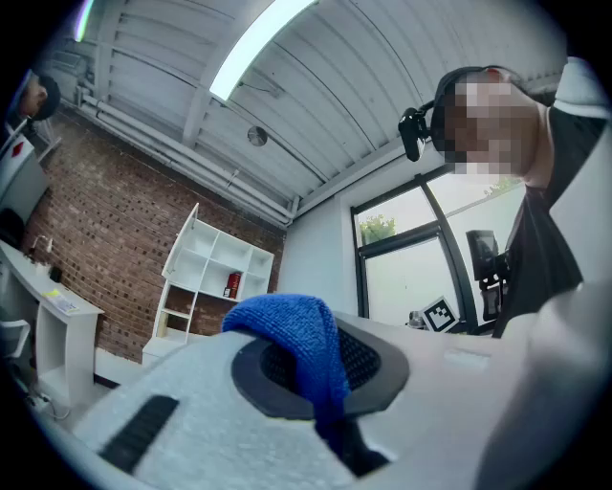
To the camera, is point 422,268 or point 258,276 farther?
point 258,276

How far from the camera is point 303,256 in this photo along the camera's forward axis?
187.6 centimetres

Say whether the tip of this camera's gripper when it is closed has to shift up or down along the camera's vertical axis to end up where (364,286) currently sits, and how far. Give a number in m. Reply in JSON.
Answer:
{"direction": "down", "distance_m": 0.370}

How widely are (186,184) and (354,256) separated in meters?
2.284

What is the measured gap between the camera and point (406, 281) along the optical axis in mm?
1129

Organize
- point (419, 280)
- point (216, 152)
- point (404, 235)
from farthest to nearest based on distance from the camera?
point (216, 152) > point (404, 235) > point (419, 280)

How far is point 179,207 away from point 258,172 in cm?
113.3

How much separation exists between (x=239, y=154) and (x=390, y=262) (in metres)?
2.215

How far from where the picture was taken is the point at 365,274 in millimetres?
1426

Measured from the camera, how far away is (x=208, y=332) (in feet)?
4.056

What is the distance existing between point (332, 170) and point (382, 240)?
110.2 centimetres

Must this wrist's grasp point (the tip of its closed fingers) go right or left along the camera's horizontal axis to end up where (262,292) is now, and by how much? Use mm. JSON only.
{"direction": "left", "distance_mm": 559}

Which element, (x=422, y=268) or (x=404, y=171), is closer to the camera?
(x=422, y=268)

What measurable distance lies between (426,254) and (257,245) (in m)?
2.012

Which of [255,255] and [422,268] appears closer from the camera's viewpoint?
[422,268]

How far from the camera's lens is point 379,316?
1.183 meters

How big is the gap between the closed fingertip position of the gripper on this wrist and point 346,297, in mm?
1237

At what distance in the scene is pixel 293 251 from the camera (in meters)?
2.099

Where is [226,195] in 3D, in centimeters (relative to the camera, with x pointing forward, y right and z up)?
(184.5, -119.2, 69.6)

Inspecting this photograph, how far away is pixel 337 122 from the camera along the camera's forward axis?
4.023 ft

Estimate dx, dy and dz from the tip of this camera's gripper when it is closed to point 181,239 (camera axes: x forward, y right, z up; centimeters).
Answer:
(85.1, -106.4, 9.1)

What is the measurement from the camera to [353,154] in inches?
60.14

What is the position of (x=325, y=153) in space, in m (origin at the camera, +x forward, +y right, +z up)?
(1.562, 0.192, 1.089)

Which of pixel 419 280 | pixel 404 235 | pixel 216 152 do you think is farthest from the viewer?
pixel 216 152

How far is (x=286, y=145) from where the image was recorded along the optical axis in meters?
1.510

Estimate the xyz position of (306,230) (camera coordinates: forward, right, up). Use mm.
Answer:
(2070, -44, 204)

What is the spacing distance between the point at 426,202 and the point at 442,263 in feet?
2.214
